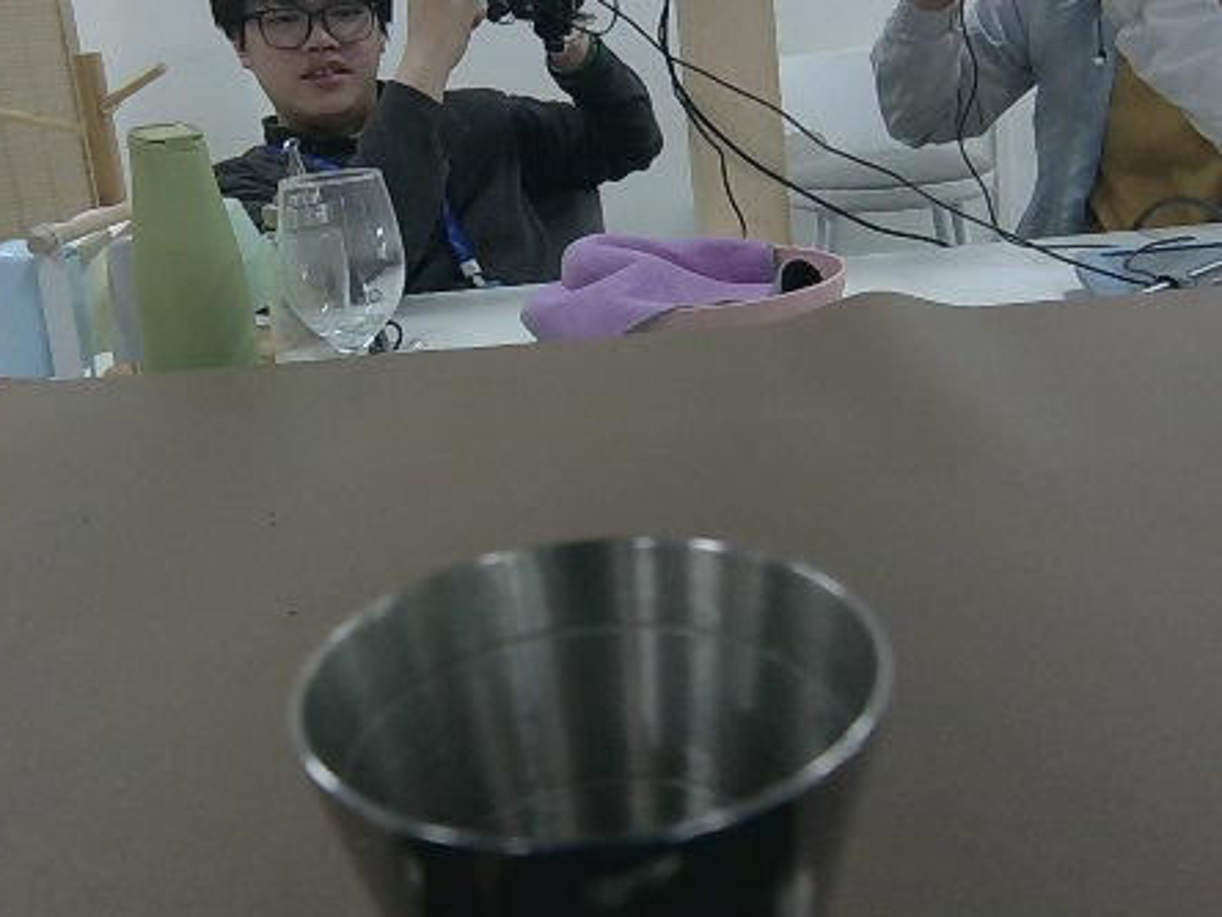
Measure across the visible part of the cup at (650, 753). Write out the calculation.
Physical span ≈ 4.6 cm
Opposite edges: (301, 753), (865, 753)
Span in the image = 865 - 301 = 564 px
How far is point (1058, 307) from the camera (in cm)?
64.5
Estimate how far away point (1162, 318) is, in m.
0.606
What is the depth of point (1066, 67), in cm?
141.9
